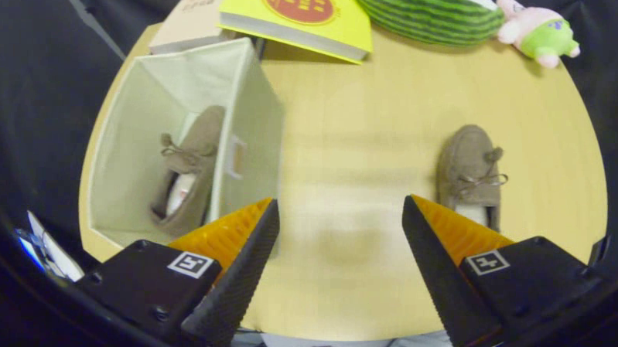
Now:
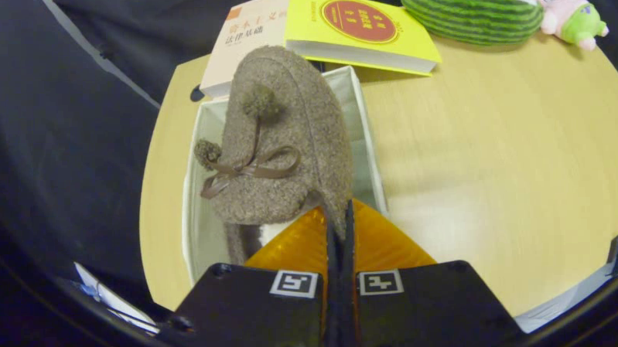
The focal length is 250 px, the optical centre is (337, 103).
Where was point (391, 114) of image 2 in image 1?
[309, 96]
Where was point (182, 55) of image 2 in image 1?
[156, 17]
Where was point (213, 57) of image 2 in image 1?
[167, 21]
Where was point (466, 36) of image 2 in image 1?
[406, 31]
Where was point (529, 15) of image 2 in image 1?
[479, 17]
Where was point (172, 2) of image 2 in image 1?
out of view
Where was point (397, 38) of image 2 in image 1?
[330, 22]
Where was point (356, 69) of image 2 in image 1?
[292, 49]
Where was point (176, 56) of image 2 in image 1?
[150, 17]
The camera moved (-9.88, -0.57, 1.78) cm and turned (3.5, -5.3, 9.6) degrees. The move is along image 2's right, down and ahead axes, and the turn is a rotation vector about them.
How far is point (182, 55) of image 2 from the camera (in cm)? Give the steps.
Same point in image 1: (156, 17)
Lens distortion: too large to triangulate
Depth by eye: about 67.7 cm
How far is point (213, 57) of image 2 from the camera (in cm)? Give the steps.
Same point in image 1: (167, 21)
Lens distortion: too large to triangulate
Depth by eye: about 39.5 cm
